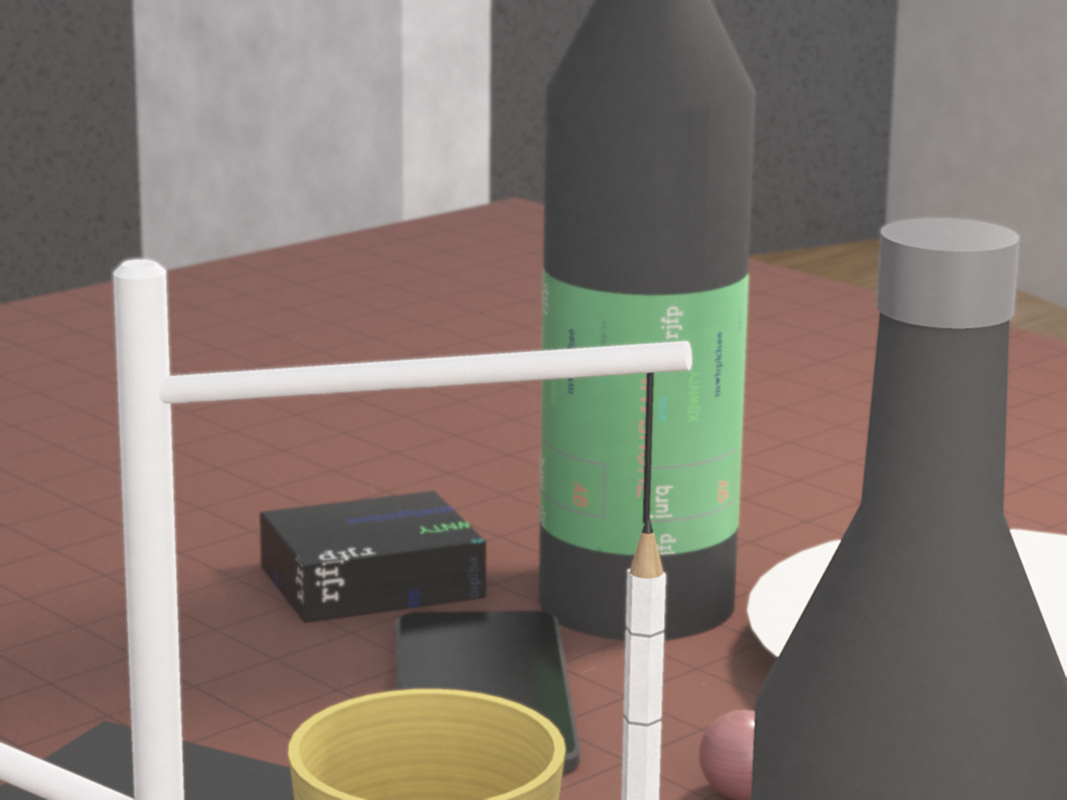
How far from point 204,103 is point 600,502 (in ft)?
4.411

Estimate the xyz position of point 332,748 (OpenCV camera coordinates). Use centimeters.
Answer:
(-6.0, 10.4, 75.4)

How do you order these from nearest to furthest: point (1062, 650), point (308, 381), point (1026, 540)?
point (308, 381), point (1062, 650), point (1026, 540)

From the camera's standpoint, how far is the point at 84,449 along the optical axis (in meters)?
1.320

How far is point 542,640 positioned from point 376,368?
537 millimetres

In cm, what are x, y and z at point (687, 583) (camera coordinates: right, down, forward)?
(6.6, 7.9, 108.7)

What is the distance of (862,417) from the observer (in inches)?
54.57

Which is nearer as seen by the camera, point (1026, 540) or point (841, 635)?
point (841, 635)

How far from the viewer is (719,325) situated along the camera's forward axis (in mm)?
1058

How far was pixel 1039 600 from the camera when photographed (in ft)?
3.686

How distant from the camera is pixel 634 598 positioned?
54.3 cm

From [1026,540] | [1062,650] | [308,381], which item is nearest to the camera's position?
[308,381]

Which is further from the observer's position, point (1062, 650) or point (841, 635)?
point (1062, 650)

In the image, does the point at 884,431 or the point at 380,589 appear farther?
the point at 380,589

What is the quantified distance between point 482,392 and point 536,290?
0.218 m

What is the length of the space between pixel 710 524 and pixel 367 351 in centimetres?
45.1

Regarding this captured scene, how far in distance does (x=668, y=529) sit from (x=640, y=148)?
0.166 meters

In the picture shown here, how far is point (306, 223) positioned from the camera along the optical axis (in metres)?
2.261

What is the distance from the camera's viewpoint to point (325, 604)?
3.624ft

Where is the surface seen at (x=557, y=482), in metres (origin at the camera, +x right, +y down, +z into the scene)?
(0.010, 0.035, 1.089)

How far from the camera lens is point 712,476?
1078 millimetres

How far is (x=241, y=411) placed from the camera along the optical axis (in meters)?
1.383

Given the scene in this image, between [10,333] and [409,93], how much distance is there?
0.684 m
